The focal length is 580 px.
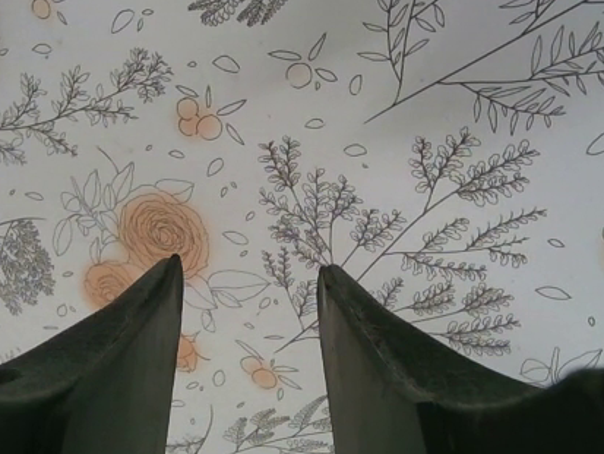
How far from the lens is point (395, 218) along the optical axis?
0.623 ft

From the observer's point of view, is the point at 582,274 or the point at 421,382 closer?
the point at 421,382

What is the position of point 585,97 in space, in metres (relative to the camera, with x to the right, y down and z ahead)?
(0.076, -0.035, 0.158)

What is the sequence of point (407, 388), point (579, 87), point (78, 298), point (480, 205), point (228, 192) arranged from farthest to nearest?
point (78, 298) → point (228, 192) → point (480, 205) → point (579, 87) → point (407, 388)

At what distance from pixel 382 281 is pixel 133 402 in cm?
12.6

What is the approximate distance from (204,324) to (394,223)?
0.303 feet

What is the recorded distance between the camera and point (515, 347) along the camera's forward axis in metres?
0.200

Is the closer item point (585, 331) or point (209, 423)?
point (585, 331)

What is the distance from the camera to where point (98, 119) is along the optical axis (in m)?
0.203

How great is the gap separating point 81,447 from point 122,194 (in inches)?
6.42

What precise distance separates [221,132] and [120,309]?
0.098m

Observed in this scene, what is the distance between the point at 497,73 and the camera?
161mm

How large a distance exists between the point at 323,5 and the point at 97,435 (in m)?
0.134

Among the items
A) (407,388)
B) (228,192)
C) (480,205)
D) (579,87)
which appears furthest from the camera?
(228,192)

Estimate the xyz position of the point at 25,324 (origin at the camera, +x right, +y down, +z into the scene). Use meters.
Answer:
(-0.132, 0.047, 0.267)

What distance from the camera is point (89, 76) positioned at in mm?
195

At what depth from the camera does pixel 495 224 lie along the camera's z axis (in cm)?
18.2

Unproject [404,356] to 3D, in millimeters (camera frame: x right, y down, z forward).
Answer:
(15, 19, 88)

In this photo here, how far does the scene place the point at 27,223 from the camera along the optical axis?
0.237m

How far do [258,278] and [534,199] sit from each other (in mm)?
98

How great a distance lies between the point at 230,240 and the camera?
0.696 feet

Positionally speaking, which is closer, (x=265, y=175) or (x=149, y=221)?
(x=265, y=175)

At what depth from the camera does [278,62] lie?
17.6 cm
